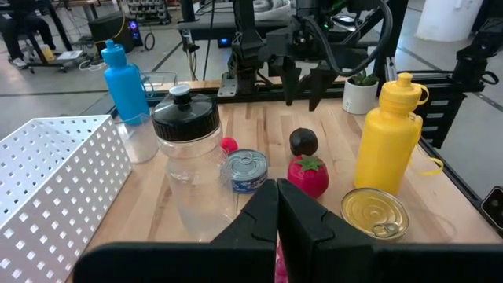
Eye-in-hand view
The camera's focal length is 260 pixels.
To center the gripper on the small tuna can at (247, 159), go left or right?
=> Left, no doubt.
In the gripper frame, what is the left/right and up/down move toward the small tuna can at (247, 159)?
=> Shift 2.3 centimeters to the left and 12.9 centimeters down.
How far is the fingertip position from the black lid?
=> My estimate: 15.1 centimeters.
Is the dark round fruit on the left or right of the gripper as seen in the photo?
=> I'd say right.
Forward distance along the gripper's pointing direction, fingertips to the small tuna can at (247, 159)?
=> 32.6 centimeters in the pointing direction.
